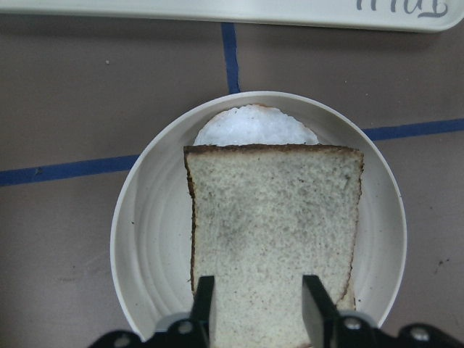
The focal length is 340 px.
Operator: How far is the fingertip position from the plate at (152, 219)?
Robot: Around 9.7 cm
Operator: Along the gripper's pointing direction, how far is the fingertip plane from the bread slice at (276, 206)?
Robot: Around 4.4 cm
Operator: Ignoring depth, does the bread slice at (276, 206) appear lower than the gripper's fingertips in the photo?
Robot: No
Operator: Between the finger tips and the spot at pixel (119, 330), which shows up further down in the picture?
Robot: The spot at pixel (119, 330)
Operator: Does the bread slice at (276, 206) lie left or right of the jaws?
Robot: Right
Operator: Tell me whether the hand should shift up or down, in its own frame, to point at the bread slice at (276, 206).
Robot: Up
